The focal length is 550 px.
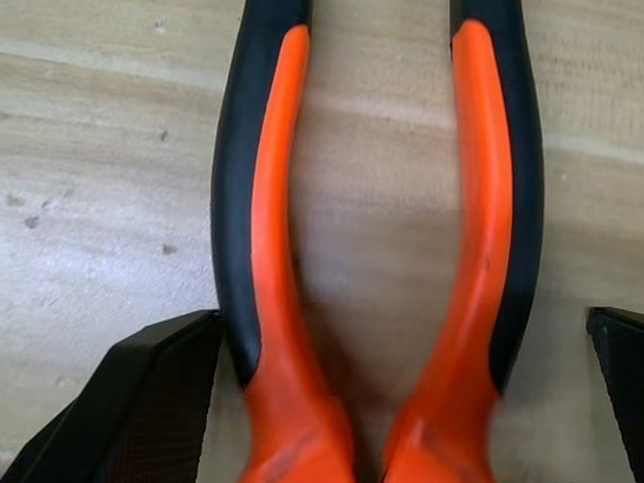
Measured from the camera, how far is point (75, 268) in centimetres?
11.1

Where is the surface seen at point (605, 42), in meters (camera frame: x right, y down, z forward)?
(0.060, -0.042, 0.115)

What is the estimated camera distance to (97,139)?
115mm

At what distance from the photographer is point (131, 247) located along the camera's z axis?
0.364ft

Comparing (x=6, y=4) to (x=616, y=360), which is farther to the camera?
(x=6, y=4)

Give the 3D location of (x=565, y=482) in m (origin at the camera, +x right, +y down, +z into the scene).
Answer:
(0.046, 0.046, 0.098)

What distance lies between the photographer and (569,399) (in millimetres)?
101

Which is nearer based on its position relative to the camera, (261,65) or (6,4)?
(261,65)

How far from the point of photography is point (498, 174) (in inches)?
3.62

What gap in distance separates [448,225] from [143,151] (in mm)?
63

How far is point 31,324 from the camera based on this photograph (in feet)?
0.358

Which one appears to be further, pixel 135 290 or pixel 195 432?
pixel 135 290

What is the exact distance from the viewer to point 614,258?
4.18 inches

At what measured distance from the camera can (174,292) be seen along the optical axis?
109 mm

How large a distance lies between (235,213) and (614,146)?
78 millimetres

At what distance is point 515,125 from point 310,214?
4.1 centimetres

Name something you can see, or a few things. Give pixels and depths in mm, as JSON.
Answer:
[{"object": "pliers", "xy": [471, 263], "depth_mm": 92}]

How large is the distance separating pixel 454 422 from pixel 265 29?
74 mm
